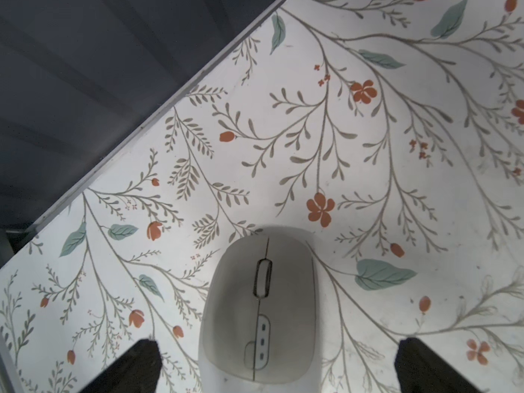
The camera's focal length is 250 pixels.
The separation between the fingertips and the white mouse at (258, 359) measures 1.3 inches.
From the end effector fingertips to the light grey mouse at (258, 318) it is 1.3 inches.
